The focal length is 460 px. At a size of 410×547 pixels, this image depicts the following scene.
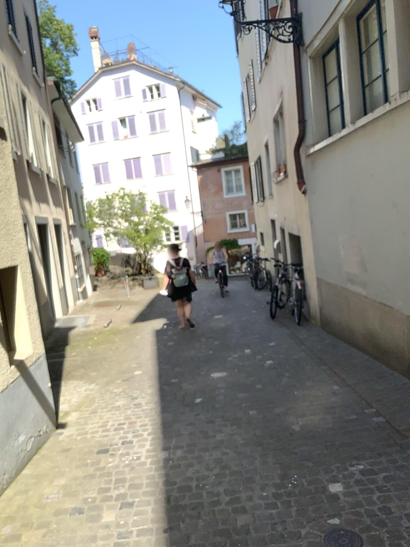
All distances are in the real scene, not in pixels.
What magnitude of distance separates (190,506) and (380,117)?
143 inches

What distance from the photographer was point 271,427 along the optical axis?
3.63 meters

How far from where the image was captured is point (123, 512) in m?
2.67

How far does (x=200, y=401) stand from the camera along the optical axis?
443 cm

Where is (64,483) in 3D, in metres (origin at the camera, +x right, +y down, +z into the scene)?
(-0.95, 1.42, 3.09)

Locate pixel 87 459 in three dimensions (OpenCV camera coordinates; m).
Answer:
(-0.88, 1.39, 3.41)

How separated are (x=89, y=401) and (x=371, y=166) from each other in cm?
370

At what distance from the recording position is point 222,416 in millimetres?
3975

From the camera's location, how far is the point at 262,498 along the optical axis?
105 inches

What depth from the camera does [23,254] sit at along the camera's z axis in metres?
3.91

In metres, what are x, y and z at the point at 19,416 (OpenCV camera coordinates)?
(-1.40, 1.08, 3.44)

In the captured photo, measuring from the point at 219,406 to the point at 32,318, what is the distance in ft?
6.19

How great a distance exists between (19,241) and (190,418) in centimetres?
210

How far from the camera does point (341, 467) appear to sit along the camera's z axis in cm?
290

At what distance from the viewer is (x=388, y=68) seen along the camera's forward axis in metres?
4.08

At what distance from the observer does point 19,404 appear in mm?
3479

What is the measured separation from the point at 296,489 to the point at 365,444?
2.42ft
